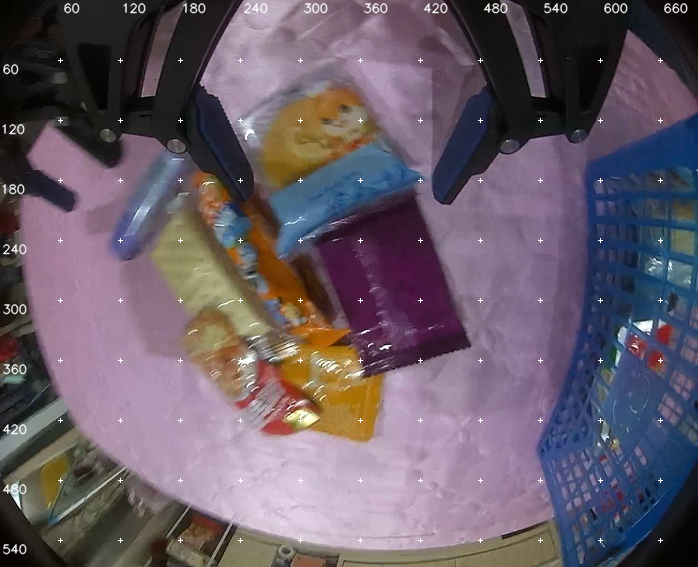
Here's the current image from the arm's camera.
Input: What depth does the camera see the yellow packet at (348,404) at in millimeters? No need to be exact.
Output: 130
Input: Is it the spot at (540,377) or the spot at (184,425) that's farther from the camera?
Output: spot at (184,425)
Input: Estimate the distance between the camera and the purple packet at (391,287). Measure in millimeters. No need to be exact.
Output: 112
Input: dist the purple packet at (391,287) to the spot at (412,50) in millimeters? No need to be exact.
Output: 112
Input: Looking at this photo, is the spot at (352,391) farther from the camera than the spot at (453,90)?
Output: Yes.
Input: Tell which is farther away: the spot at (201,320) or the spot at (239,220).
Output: spot at (201,320)
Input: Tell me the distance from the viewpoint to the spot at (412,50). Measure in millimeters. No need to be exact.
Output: 88
